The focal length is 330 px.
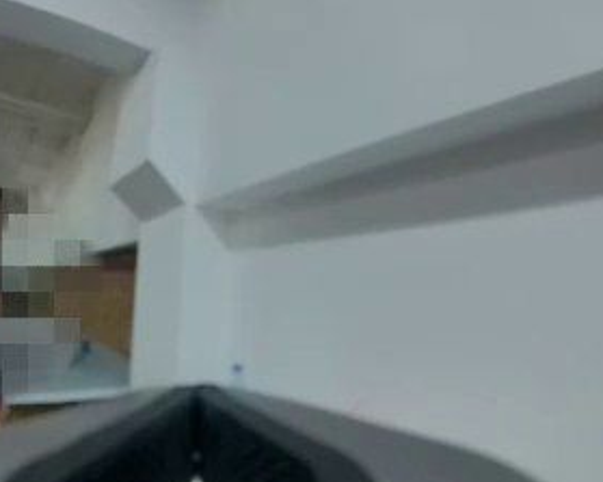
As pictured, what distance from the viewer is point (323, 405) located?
81.9 cm

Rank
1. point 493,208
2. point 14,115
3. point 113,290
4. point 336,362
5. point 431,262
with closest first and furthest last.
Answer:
point 493,208, point 431,262, point 336,362, point 113,290, point 14,115

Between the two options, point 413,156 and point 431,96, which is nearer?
point 431,96

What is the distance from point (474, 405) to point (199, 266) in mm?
828

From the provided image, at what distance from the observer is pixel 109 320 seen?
189.9cm

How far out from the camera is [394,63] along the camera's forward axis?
618 millimetres

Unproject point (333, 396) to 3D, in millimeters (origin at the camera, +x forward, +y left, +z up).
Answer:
(807, -95, -387)

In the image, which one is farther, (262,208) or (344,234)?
(262,208)

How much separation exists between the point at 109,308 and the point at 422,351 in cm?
196.2

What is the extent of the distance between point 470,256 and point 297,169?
0.41 m

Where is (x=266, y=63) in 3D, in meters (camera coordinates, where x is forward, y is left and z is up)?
(0.870, 0.075, 0.504)

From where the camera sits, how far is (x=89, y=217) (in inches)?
80.05

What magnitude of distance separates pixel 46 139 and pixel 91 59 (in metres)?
3.12

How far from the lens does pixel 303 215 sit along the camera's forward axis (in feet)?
3.11

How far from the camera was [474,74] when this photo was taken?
518 millimetres

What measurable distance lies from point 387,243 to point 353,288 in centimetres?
13.7

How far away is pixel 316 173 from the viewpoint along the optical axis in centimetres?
80.9

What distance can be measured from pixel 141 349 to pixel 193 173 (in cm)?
70.1

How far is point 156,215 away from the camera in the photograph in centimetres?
114.4

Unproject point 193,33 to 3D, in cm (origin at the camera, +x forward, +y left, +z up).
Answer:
(116.9, 39.9, 87.4)

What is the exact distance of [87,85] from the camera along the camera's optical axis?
7.866 feet

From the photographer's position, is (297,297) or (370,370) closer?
(370,370)

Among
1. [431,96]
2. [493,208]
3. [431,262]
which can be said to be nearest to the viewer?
[431,96]
